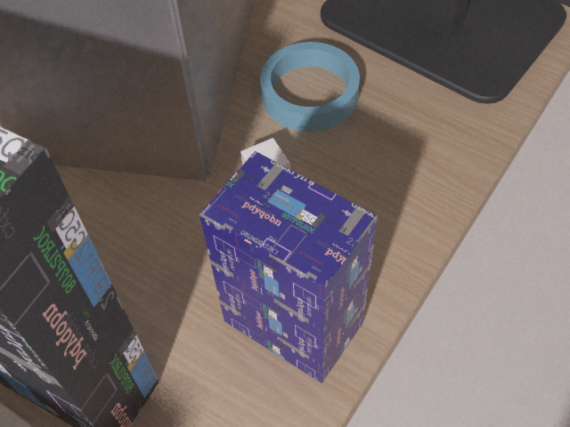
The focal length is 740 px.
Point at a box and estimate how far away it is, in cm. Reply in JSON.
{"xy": [289, 262], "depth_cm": 44.6}
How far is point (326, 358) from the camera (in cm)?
53.9
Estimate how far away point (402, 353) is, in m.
1.411
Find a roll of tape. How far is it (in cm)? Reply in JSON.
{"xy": [310, 59], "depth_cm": 74.8}
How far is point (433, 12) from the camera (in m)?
0.750
